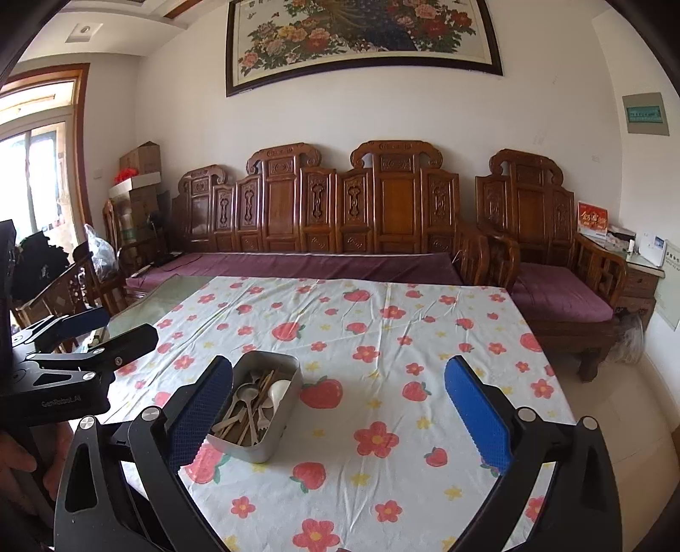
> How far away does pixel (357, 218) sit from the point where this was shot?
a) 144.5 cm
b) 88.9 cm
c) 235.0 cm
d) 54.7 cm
a) 144.5 cm
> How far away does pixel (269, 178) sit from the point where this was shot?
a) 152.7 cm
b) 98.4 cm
a) 152.7 cm
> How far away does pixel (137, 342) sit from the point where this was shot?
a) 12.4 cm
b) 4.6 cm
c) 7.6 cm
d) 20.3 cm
a) 12.4 cm
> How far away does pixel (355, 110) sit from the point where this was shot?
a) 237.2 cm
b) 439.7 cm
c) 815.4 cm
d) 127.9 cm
d) 127.9 cm
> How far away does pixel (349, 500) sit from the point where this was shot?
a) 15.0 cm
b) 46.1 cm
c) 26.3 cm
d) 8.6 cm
c) 26.3 cm
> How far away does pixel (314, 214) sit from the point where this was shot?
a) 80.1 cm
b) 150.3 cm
b) 150.3 cm
